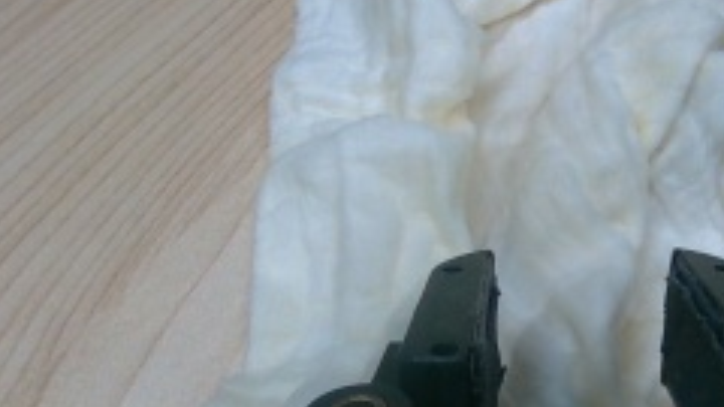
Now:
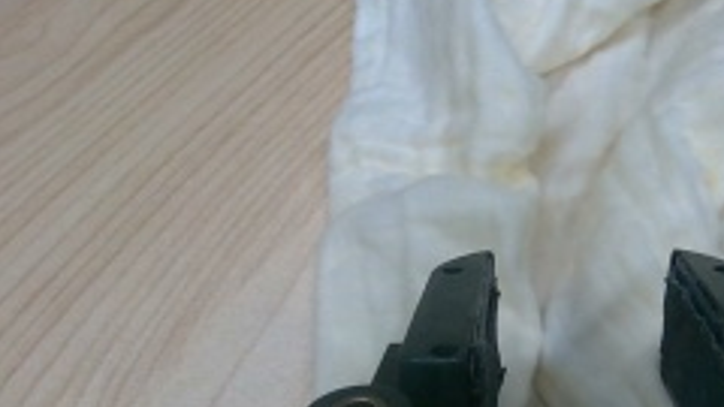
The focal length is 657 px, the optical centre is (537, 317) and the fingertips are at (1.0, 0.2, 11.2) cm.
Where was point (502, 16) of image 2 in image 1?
out of view
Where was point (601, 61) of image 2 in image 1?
[544, 13]
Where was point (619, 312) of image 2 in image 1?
[550, 246]
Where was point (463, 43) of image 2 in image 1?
out of view
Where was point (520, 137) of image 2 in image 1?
[455, 81]
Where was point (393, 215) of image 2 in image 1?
[330, 155]
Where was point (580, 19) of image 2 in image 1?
out of view
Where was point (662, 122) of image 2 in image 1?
[593, 67]
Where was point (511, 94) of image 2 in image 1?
[446, 38]
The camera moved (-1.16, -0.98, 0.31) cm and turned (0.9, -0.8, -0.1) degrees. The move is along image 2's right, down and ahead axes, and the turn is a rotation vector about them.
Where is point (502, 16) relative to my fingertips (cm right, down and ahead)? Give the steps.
Match in image 1: out of view, so can't triangulate
Depth by eye ≈ 15.5 cm
Right of the camera = (x − centre x) × depth ÷ focal length = (502 − 537) × 15.5 ÷ 657 = -0.8 cm
Down from the camera = (y − centre y) × depth ÷ focal length = (16 − 317) × 15.5 ÷ 657 = -7.1 cm
Offset = (right, down, depth) − fingertips = (-0.8, -7.1, 15.5) − (1.0, 0.2, 11.2) = (-1.8, -7.3, 4.3) cm
Would closing now pinch that exact spot? no
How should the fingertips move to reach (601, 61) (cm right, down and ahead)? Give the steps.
Match in image 1: (544, 13)
Lens distortion: small
With the camera's turn undone = (544, 13) rotated by (-0.9, 0.8, 0.1) degrees = (554, 25)
Disparity in x = 554 − 601 = -47 px
Pixels from centre = 554 − 537 = 17 px
Depth = (focal length × move right − pixels from centre × move ahead) ÷ disparity = (657 × (-1.16) − 17 × 0.31) ÷ (-47) = (-762.12 − 5.27) ÷ (-47) = -767.39 ÷ (-47) = 16.3 cm
Right of the camera = (x − centre x) × depth ÷ focal length = (601 − 537) × 16.3 ÷ 657 = 1.6 cm
Down from the camera = (y − centre y) × depth ÷ focal length = (61 − 317) × 16.3 ÷ 657 = -6.4 cm
Offset = (right, down, depth) − fingertips = (1.6, -6.4, 16.3) − (1.0, 0.2, 11.2) = (0.6, -6.6, 5.1) cm
Would closing now pinch that exact spot? no
